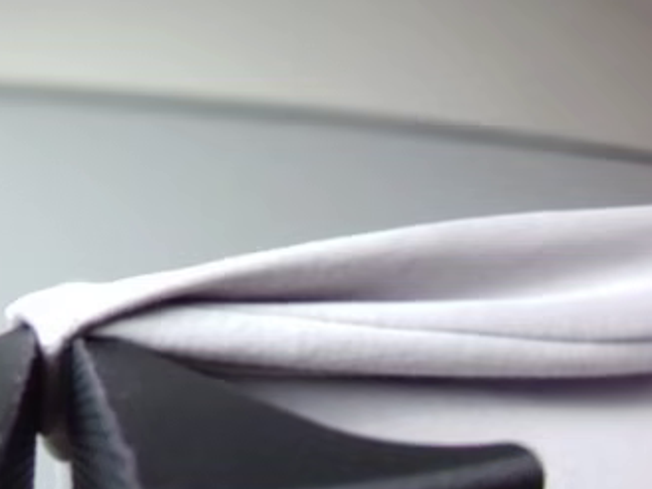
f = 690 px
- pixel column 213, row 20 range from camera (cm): 104.5
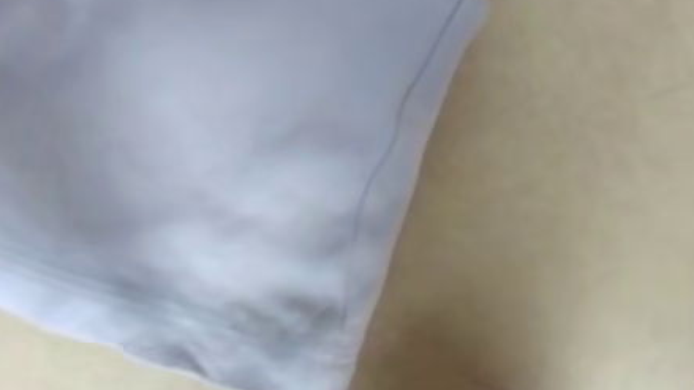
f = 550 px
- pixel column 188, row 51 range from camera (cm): 14.2
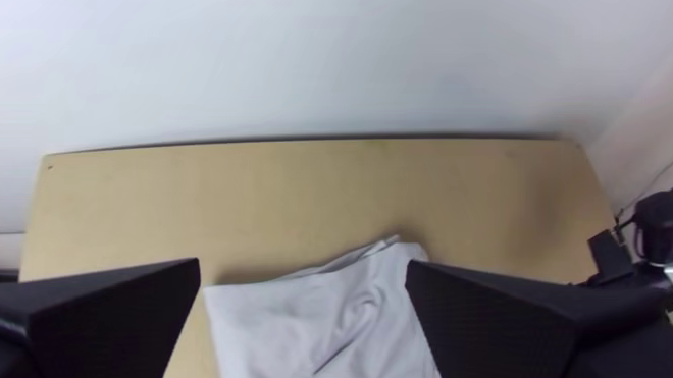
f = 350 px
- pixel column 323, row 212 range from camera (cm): 52.3
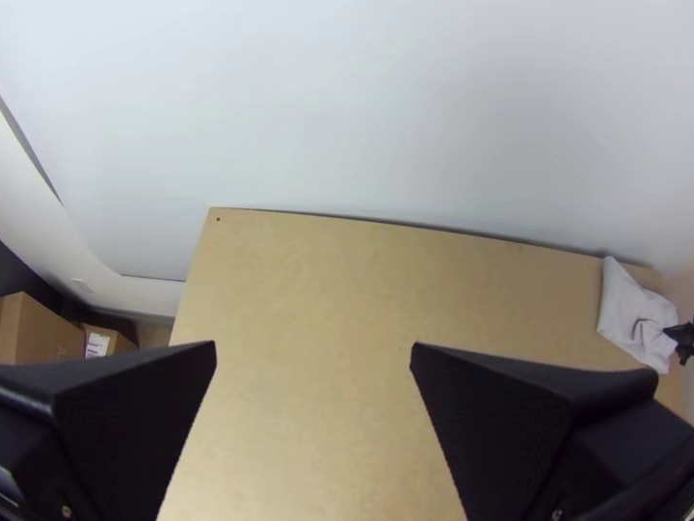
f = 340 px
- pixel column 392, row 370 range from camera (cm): 46.7
